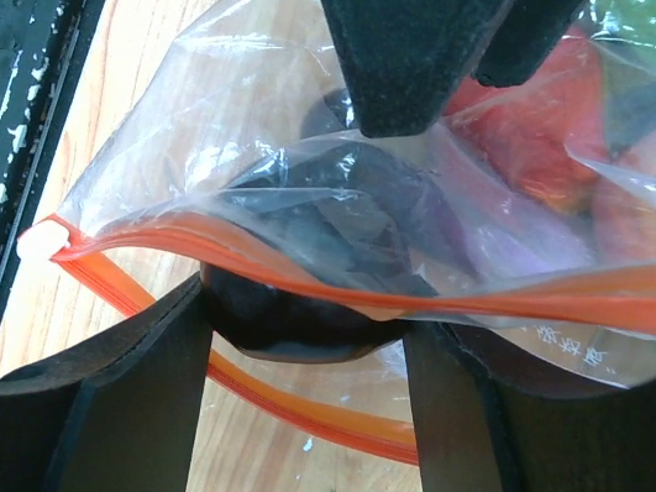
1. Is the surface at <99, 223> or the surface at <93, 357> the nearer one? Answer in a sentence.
That would be the surface at <93, 357>.
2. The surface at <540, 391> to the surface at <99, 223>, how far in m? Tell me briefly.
Around 0.167 meters.
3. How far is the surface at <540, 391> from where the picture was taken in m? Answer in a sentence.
I'd estimate 0.064 meters.
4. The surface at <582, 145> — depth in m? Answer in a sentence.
The surface at <582, 145> sits about 0.174 meters away.
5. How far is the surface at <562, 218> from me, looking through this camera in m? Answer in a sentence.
I'd say 0.177 meters.
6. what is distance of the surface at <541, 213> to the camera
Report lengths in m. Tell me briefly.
About 0.176 meters.
